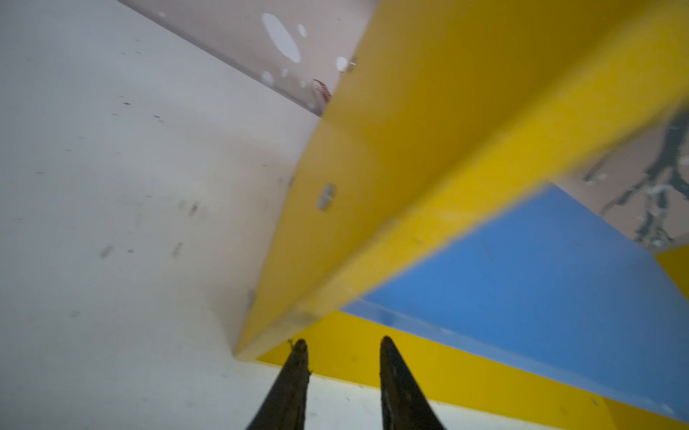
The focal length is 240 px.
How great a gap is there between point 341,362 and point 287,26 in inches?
15.16

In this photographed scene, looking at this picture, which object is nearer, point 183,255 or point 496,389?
point 183,255

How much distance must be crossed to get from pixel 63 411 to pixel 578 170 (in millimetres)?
711

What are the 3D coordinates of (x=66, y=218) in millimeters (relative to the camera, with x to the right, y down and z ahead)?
(-187, 6, 163)

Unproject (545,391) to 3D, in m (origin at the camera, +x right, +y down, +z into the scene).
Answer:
(0.248, 0.208, 0.296)

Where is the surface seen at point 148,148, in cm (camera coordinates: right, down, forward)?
(-17.4, -5.2, 21.6)

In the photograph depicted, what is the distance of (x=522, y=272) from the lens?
0.490 ft

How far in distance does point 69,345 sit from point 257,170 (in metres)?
0.179

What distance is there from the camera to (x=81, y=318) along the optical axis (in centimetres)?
14.3

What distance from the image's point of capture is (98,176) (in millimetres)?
185

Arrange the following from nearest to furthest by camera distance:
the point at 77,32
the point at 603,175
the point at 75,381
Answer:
the point at 75,381 → the point at 77,32 → the point at 603,175

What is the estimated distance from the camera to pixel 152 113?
0.236 meters

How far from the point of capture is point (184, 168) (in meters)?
0.223

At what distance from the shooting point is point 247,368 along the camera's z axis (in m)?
0.170

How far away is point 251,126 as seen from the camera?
291 mm

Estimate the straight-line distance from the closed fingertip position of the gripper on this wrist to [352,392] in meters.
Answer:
0.136

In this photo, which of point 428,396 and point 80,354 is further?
point 428,396

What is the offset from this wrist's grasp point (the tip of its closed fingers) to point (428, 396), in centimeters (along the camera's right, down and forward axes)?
(7.7, 10.5, 12.2)

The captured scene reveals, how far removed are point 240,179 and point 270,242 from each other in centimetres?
7.0

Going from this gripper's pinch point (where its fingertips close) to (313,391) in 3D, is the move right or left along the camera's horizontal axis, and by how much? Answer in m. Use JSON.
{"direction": "left", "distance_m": 0.021}

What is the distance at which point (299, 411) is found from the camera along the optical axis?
2.95 inches

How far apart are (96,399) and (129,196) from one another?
12.5 cm

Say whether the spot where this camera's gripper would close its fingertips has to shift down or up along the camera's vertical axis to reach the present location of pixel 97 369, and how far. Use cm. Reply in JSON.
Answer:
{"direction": "down", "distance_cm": 3.4}

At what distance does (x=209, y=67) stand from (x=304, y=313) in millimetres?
343

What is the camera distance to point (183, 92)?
268 mm

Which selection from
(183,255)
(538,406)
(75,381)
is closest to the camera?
(75,381)

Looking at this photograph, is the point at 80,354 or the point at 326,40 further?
the point at 326,40
